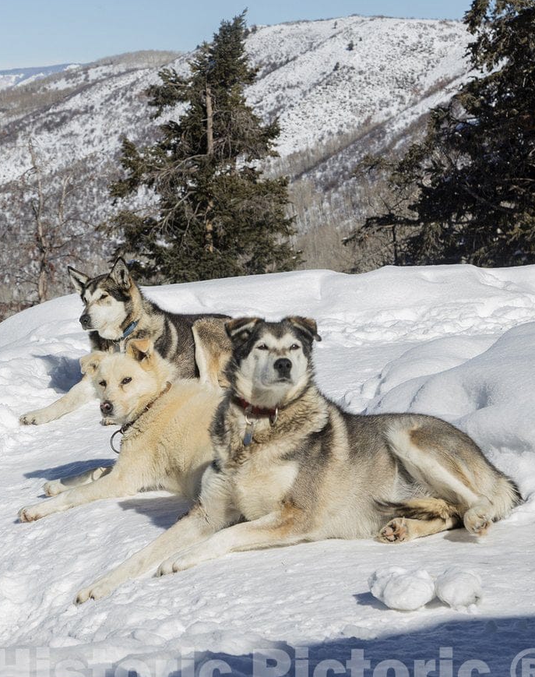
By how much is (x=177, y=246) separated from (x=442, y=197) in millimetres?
10044

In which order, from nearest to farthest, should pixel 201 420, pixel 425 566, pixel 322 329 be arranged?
pixel 425 566 < pixel 201 420 < pixel 322 329

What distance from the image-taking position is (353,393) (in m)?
8.51

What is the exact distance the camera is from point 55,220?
3073 centimetres

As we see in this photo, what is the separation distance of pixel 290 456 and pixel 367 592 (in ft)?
3.90

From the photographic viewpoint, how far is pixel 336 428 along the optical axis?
16.1 feet

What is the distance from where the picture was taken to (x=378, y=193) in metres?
30.8

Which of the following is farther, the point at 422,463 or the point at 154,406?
the point at 154,406

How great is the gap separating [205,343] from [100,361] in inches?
118

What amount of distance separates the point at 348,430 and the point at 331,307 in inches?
361

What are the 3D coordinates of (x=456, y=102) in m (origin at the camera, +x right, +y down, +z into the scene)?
(6.83, -8.52, 27.05)

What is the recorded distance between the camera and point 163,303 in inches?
576

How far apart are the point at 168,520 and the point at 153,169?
25473 millimetres

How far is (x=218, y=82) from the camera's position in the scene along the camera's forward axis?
101 ft

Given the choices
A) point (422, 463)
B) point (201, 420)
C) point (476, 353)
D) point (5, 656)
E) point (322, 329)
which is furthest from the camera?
point (322, 329)

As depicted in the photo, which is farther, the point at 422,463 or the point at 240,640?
the point at 422,463

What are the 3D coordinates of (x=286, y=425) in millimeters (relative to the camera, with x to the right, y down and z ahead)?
(122, 547, 4717)

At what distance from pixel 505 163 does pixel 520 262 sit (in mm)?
3443

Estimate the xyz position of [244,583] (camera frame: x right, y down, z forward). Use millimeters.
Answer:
(-121, 1276, 3920)

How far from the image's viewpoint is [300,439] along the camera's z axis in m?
4.69

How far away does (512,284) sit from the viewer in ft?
51.7

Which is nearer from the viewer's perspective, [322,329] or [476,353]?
[476,353]

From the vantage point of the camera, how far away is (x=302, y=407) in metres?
4.81
